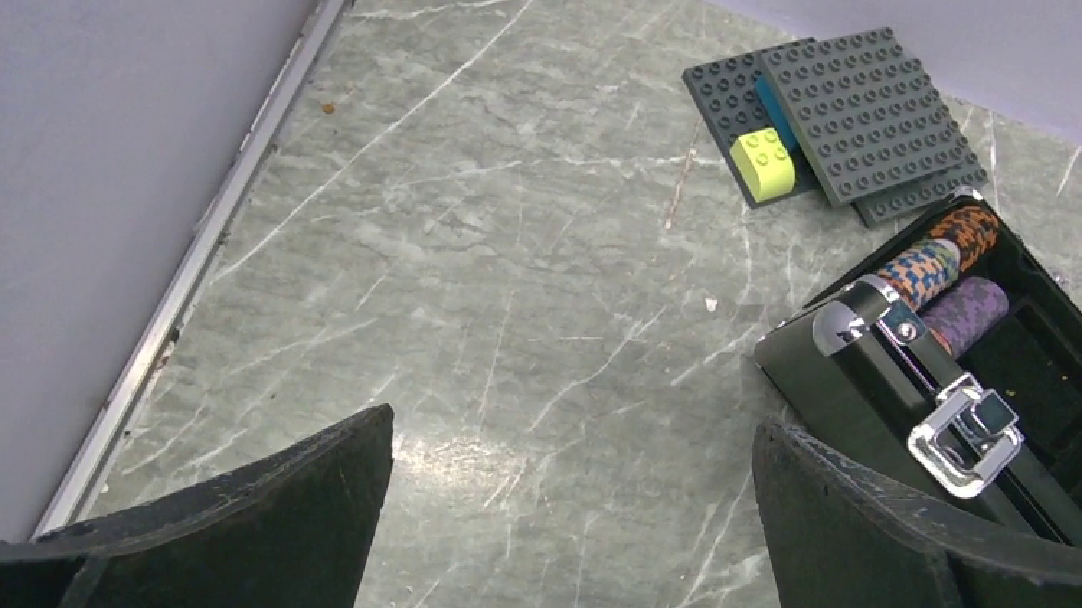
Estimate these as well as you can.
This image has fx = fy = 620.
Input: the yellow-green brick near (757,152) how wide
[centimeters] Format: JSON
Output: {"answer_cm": 3.7}
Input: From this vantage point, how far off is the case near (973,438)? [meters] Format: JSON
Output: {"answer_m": 0.196}
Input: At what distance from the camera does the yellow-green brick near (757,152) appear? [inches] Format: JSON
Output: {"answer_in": 18.3}
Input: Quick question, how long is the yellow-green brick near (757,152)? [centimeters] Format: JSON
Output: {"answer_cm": 5.3}
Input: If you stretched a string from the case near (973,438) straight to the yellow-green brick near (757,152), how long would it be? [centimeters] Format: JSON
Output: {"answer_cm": 32.1}
